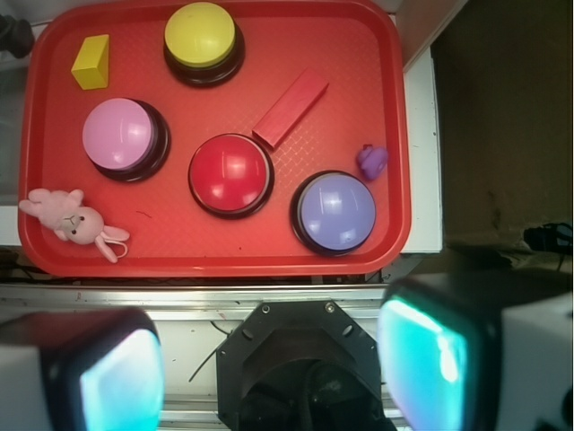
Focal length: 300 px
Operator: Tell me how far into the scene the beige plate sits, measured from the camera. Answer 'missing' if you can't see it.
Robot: missing
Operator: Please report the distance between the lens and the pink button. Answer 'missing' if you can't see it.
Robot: Roughly 27.3 cm
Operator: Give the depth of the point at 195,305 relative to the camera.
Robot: Roughly 28.8 cm
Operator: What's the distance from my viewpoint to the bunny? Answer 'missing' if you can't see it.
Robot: Roughly 27.1 cm
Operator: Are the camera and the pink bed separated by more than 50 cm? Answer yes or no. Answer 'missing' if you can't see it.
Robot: missing
